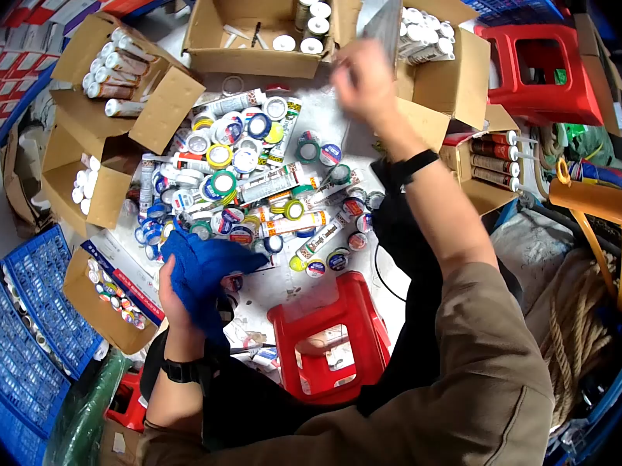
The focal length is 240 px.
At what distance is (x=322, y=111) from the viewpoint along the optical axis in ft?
2.130

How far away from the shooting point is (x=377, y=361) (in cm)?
58.2

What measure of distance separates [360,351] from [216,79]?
0.885m

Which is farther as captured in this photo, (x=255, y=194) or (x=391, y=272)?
(x=391, y=272)

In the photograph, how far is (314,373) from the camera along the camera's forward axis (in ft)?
3.132

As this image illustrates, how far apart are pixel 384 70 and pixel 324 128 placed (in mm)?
434

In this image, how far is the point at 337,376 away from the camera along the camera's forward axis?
967 mm

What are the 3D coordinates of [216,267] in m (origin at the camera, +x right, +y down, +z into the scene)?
(-0.134, 0.050, 0.322)

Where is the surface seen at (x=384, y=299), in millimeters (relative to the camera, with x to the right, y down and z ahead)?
(317, 287, 979)

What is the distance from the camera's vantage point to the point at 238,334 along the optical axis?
3.114 feet

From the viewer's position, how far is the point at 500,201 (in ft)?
1.956

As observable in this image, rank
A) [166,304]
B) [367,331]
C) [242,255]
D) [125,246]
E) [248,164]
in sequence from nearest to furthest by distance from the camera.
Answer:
1. [166,304]
2. [242,255]
3. [248,164]
4. [367,331]
5. [125,246]

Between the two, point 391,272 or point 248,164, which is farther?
point 391,272

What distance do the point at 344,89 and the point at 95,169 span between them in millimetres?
637

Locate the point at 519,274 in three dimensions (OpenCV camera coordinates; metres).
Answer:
(0.676, 0.136, 0.544)

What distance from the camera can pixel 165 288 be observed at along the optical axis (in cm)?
27.8

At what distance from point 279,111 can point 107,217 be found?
1.883 ft

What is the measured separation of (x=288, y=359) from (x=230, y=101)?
77.2cm

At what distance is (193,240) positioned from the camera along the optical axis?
0.312 metres

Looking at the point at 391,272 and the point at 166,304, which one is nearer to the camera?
the point at 166,304

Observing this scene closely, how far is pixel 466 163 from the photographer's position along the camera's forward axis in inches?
29.46

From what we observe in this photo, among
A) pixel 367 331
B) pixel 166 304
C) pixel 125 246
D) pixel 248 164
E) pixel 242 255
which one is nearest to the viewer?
pixel 166 304

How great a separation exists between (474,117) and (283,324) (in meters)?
0.883
